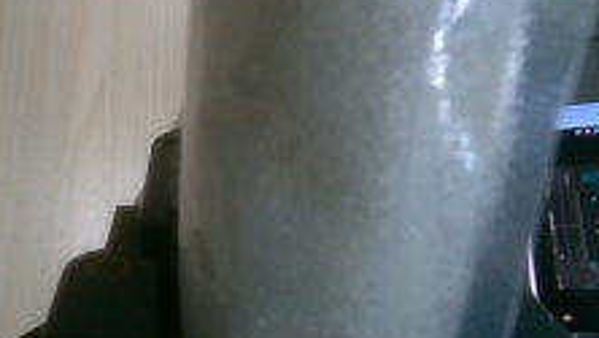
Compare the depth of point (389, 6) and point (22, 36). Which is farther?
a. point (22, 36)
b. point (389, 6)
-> a.
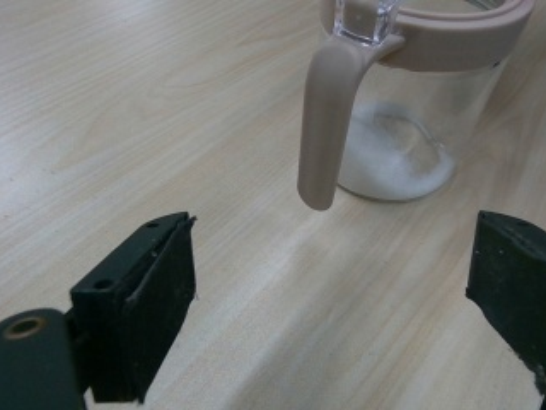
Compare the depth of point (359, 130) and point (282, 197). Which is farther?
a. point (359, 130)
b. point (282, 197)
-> b.
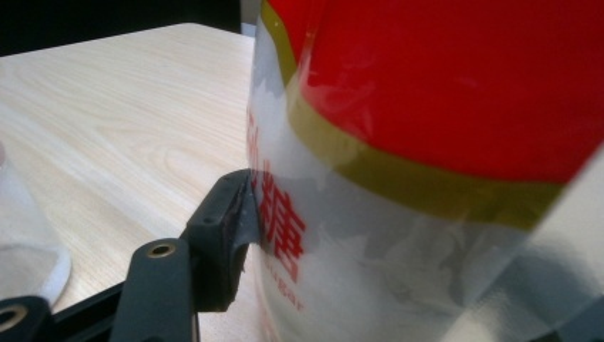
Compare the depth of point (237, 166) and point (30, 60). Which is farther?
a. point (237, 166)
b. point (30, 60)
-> b.
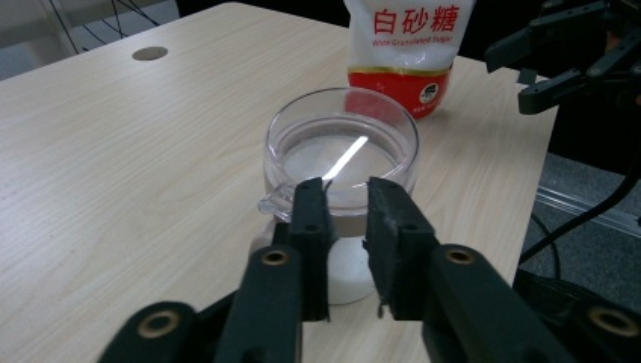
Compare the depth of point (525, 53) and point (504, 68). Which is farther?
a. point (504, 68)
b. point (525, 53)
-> a.
